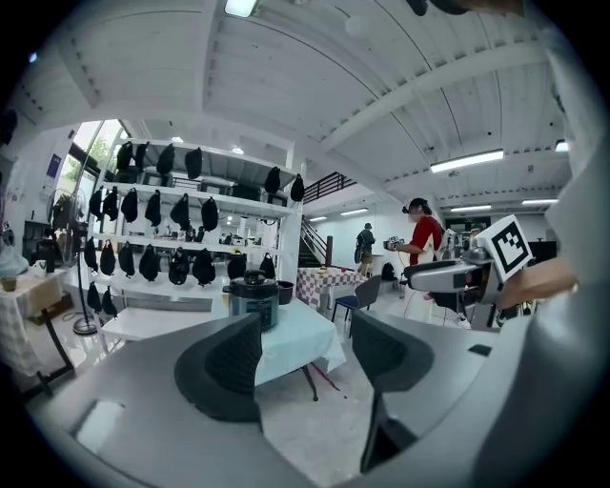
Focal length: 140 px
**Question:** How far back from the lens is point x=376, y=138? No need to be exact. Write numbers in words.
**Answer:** one hundred ninety-two centimetres

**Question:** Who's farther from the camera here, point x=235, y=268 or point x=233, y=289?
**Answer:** point x=235, y=268

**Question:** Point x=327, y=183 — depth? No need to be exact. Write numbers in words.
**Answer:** five hundred twenty-three centimetres

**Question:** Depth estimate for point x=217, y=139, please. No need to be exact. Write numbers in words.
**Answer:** two hundred twenty-seven centimetres

